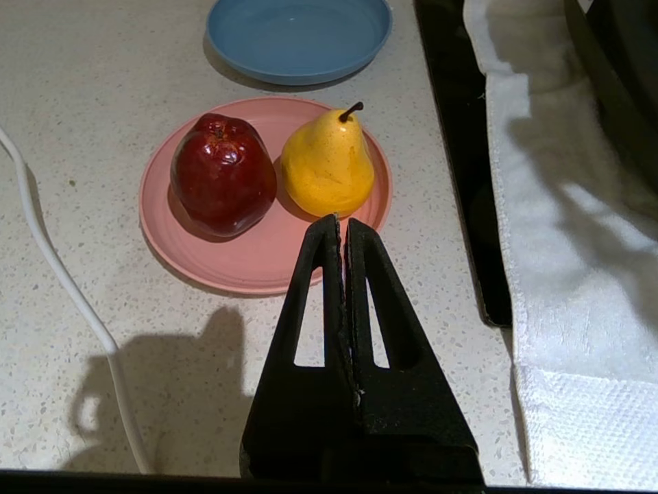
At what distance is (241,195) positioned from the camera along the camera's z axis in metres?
0.302

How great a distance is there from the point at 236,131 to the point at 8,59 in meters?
0.352

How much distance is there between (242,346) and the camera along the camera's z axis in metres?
0.309

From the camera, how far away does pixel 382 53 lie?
49.7 cm

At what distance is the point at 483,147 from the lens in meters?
0.417

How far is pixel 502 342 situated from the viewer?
1.054 feet

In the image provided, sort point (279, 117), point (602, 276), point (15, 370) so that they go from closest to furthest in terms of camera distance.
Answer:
point (15, 370) < point (602, 276) < point (279, 117)

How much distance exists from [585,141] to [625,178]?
4.7 cm

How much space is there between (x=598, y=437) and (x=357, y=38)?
1.412 feet

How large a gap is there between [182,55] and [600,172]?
0.424 m

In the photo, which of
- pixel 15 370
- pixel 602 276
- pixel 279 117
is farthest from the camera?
pixel 279 117

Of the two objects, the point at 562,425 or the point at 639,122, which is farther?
the point at 639,122

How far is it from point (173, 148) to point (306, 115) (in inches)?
4.90

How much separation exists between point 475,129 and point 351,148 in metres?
0.176

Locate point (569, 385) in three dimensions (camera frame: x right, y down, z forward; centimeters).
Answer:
(15.6, 9.0, 30.2)

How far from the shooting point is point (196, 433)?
27.5cm

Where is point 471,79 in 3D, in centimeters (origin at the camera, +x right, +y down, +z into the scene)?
(14.3, -17.0, 47.0)

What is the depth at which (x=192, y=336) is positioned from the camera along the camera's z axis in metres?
0.310

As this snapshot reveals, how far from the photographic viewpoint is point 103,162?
15.35 inches

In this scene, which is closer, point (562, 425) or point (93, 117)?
point (562, 425)

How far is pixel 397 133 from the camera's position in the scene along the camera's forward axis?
430mm

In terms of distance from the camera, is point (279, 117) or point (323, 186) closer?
point (323, 186)

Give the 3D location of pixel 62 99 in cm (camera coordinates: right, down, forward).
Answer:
(-27.0, -15.0, 43.1)
